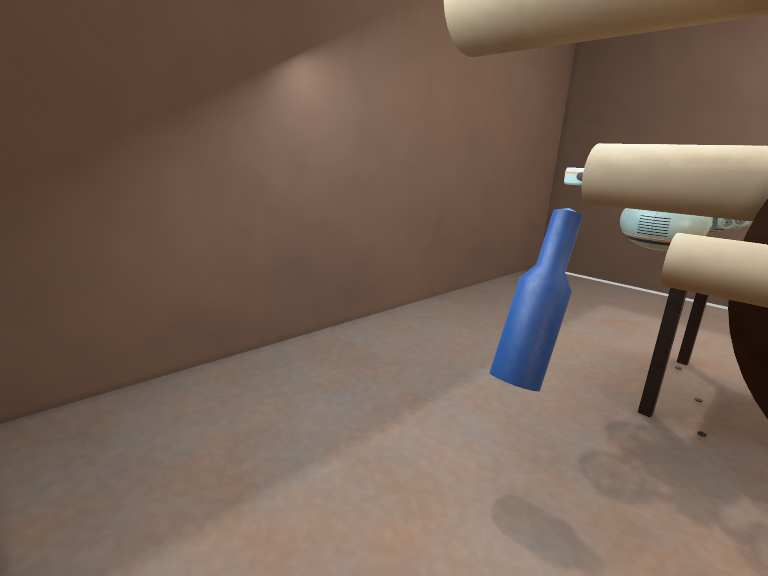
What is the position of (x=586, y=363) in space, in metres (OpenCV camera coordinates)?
(1.247, 0.465, 2.589)

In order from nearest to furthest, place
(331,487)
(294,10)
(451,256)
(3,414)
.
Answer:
(331,487) < (3,414) < (294,10) < (451,256)

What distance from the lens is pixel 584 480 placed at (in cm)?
160.5

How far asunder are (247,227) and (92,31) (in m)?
1.018

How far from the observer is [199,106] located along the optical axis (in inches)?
77.89

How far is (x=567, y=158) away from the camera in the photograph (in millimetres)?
4692

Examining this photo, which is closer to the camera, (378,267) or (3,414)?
(3,414)

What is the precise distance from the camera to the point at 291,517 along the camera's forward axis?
1366 millimetres

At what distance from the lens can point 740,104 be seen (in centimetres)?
361.8

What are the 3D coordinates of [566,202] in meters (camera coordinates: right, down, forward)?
(2.076, -0.972, 4.780)

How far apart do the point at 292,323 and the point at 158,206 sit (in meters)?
1.050

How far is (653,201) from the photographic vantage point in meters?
1.137

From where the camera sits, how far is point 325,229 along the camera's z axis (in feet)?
8.800

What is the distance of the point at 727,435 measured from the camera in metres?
1.941

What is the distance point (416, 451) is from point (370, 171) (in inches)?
72.73

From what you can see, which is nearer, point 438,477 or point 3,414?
point 438,477

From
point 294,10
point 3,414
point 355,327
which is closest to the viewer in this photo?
point 3,414

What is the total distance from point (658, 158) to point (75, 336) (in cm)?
227.5

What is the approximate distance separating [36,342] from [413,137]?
2486mm

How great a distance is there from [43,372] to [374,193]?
2049 millimetres

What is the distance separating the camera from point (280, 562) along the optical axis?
3.980ft

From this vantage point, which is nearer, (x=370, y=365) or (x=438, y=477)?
(x=438, y=477)

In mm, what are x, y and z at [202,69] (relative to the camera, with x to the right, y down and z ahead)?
(-842, -1013, 1949)
